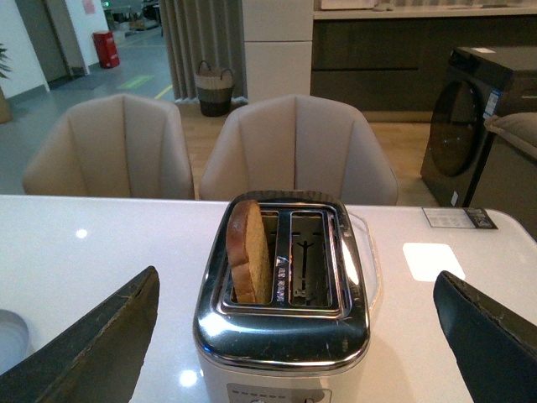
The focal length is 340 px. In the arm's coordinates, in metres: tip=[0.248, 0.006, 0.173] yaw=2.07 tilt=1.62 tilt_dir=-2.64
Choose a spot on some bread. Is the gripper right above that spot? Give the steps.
Bread: pixel (247, 248)
Where the gripper would land: below the image
Error right in the image ≈ -0.032 m
Error up in the image ≈ 0.177 m
Image right, in the arm's axes = (cos(yaw), sin(yaw)) = (cos(2.07), sin(2.07)) = (-0.479, 0.878)
Image up, in the arm's axes = (-sin(yaw), cos(yaw)) = (-0.878, -0.479)
Move = error right × image right + error up × image up = -0.032 × (-0.479, 0.878) + 0.177 × (-0.878, -0.479) = (-0.140, -0.113) m
Goal = tip + move = (0.248, 0.006) + (-0.140, -0.113) = (0.108, -0.107) m
Length of the move = √((-0.140)² + (-0.113)²) = 0.180 m
Lined up (within 0.02 m)? 0.180 ≥ 0.02, so no
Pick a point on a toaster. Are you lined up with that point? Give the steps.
Toaster: pixel (295, 348)
Where the gripper would land: below the image
Error right in the image ≈ 0.008 m
Error up in the image ≈ 0.104 m
Image right, in the arm's axes = (cos(yaw), sin(yaw)) = (cos(2.07), sin(2.07)) = (-0.479, 0.878)
Image up, in the arm's axes = (-sin(yaw), cos(yaw)) = (-0.878, -0.479)
Move = error right × image right + error up × image up = 0.008 × (-0.479, 0.878) + 0.104 × (-0.878, -0.479) = (-0.095, -0.043) m
Goal = tip + move = (0.248, 0.006) + (-0.095, -0.043) = (0.153, -0.037) m
Length of the move = √((-0.095)² + (-0.043)²) = 0.104 m
Lined up (within 0.02 m)? 0.104 ≥ 0.02, so no
